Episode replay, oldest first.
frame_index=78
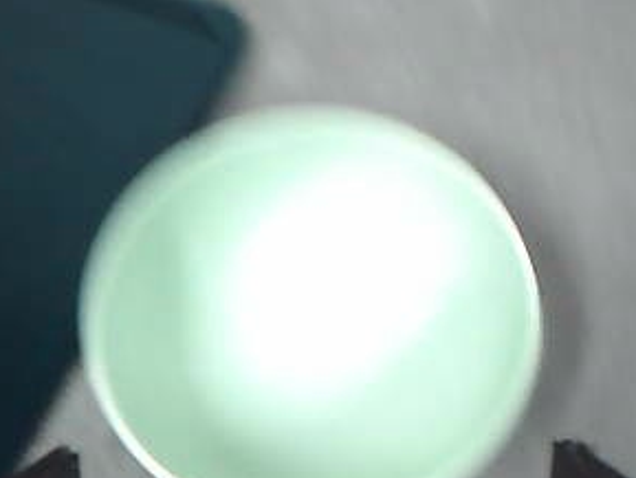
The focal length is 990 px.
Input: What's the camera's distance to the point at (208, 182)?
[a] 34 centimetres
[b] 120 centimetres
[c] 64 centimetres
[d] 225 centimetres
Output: a
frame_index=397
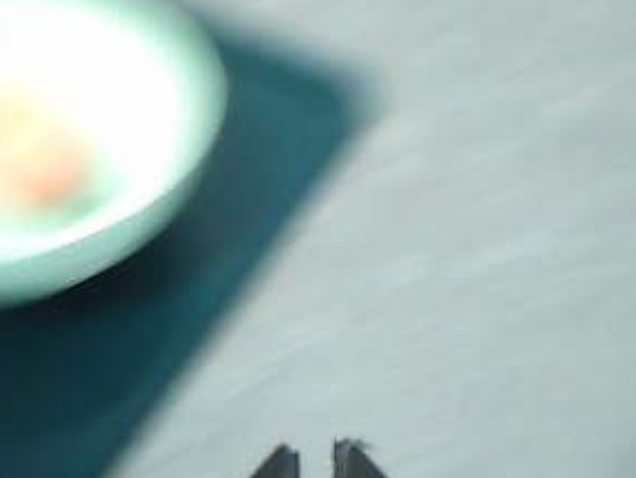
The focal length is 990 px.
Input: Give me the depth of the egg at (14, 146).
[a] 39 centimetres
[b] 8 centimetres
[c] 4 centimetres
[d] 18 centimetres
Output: a
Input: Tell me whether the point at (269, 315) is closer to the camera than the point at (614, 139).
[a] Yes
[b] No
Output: a
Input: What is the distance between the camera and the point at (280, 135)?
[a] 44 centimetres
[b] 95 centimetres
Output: a
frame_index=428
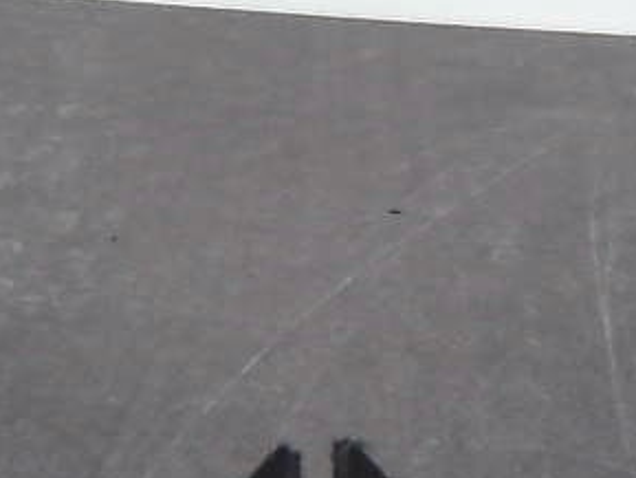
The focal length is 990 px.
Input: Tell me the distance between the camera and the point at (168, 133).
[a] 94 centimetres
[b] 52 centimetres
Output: b
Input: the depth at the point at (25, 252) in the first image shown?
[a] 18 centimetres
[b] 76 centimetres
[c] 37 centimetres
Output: c
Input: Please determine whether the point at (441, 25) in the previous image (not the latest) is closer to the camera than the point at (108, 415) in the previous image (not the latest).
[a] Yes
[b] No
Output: b
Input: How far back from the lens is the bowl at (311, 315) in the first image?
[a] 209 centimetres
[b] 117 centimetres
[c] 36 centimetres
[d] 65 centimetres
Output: c
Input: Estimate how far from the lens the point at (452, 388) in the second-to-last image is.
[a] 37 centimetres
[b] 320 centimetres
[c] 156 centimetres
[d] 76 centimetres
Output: a
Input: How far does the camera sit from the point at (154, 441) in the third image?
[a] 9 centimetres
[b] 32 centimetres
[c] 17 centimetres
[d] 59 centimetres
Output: b
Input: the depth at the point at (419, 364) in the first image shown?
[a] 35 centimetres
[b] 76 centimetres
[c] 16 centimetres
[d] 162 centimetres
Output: a
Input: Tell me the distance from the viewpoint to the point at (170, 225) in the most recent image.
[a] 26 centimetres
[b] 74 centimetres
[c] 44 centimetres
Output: c
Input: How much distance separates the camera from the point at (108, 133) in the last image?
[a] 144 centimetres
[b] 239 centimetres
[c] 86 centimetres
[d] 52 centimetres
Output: d
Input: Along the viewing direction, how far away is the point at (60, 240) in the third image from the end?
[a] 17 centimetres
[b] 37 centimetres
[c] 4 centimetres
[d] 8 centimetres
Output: b
